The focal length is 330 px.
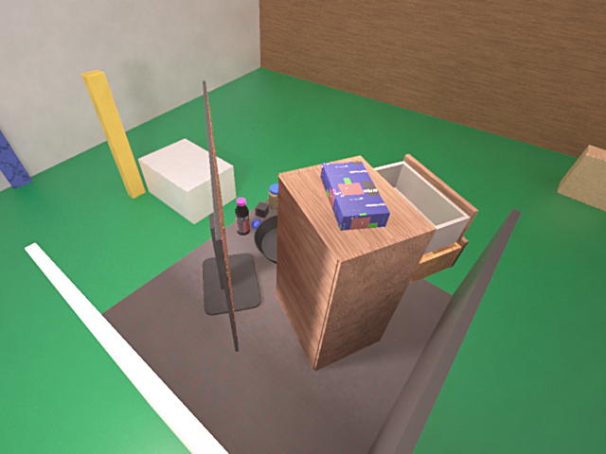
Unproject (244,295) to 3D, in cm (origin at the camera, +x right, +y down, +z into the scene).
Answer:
(-18.1, 21.3, 101.0)

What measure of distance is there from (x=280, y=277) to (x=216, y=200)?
0.430 meters

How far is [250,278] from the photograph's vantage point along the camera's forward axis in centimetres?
105.7

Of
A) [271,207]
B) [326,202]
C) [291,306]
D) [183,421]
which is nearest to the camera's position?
[183,421]

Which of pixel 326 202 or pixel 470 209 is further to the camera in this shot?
pixel 470 209

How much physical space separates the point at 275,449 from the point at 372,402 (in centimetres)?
26.2

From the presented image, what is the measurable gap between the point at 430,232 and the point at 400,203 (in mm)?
87

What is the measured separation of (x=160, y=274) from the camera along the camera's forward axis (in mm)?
1056

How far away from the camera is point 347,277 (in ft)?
1.949

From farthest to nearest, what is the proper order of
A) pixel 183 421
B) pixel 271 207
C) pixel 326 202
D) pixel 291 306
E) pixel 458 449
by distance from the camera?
pixel 458 449, pixel 271 207, pixel 291 306, pixel 326 202, pixel 183 421

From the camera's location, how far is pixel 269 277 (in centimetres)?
107.7

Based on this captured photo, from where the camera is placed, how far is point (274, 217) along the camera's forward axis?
122.4 cm

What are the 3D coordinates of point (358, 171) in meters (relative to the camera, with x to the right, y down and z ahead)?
(0.115, -0.115, 0.676)

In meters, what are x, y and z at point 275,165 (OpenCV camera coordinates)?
(-0.239, -0.523, 2.788)

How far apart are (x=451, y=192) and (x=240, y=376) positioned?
69.2cm

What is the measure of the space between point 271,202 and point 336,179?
66.0cm

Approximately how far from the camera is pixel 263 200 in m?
2.460

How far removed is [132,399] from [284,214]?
1.274 m

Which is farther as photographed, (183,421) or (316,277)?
(316,277)

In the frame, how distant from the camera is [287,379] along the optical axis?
850 mm

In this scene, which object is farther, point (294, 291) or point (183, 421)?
point (294, 291)

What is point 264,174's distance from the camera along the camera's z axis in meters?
2.691

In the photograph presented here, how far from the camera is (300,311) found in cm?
83.0
